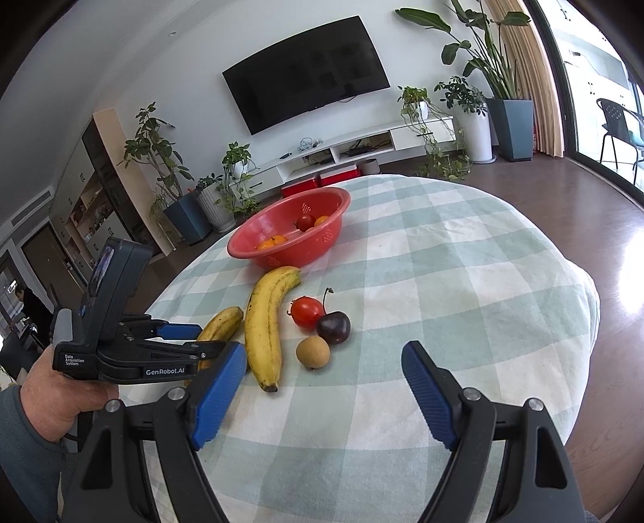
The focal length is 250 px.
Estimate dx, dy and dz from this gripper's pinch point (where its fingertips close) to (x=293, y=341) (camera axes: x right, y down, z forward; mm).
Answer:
(-30, 23, 100)

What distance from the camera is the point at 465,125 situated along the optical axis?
1392mm

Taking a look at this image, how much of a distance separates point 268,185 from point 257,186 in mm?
103

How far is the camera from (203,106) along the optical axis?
177.7cm

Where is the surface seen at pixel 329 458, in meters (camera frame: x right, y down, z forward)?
(0.004, 0.116, 0.129)

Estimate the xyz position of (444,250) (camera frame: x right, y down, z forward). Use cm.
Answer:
(13.4, -3.2, 24.7)

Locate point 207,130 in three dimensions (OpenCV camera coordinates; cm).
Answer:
(-116.2, -149.3, 195.1)

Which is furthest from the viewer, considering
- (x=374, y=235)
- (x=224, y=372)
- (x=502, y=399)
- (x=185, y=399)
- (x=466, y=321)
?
(x=374, y=235)

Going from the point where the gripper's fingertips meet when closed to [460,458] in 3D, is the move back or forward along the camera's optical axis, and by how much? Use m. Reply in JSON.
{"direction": "back", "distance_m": 0.085}

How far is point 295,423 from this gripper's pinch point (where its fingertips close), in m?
0.080

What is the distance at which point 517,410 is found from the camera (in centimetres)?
5.9

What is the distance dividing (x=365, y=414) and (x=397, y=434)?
0.090ft

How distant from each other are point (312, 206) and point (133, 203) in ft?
10.077

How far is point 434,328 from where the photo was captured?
0.181 m

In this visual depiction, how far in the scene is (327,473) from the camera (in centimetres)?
12.1

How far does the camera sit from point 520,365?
123 millimetres

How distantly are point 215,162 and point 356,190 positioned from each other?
2.291 m

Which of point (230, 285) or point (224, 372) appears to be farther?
point (230, 285)

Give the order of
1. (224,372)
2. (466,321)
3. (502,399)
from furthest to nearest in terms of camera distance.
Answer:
(466,321) → (502,399) → (224,372)

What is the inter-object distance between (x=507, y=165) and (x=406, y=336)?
2079mm

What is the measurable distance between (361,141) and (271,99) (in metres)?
0.890

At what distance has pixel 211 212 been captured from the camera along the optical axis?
2188mm

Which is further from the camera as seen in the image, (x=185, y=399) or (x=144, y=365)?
(x=144, y=365)

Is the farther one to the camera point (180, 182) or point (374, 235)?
point (180, 182)

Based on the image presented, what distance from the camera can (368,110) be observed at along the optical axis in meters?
1.750

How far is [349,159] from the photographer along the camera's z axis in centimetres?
183.6

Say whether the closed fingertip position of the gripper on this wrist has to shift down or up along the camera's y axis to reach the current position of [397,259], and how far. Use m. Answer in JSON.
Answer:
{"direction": "up", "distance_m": 0.058}
